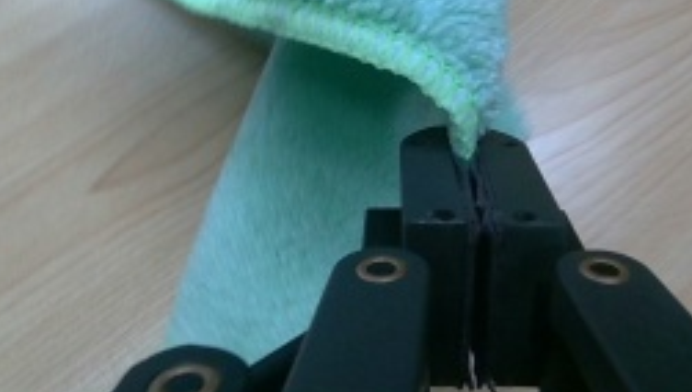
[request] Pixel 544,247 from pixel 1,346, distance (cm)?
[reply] That's roughly 11.7 cm.
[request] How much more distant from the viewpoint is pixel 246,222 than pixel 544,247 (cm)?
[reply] Estimated 5.7 cm.
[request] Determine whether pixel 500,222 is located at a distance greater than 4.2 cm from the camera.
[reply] yes
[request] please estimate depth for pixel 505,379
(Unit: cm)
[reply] About 8.4 cm from the camera.
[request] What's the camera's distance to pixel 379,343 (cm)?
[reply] About 6.5 cm.
